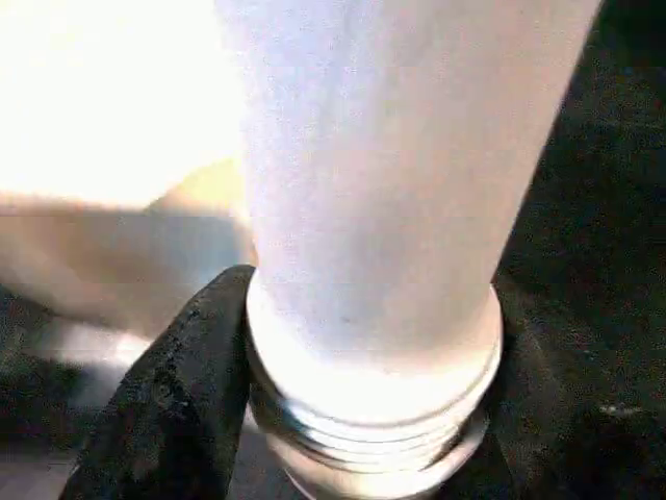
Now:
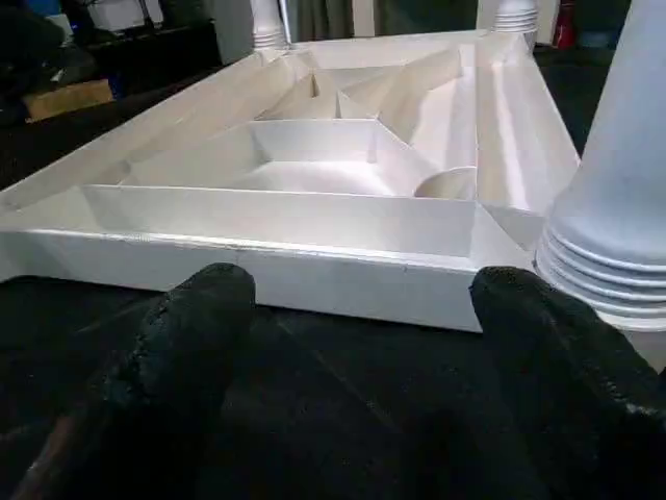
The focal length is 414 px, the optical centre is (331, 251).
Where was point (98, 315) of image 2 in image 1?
out of view
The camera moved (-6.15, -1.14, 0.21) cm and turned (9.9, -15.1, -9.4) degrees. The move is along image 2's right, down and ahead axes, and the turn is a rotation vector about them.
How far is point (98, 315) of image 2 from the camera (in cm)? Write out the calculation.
In image 1: out of view, so can't triangulate
Depth ≈ 25.6 cm
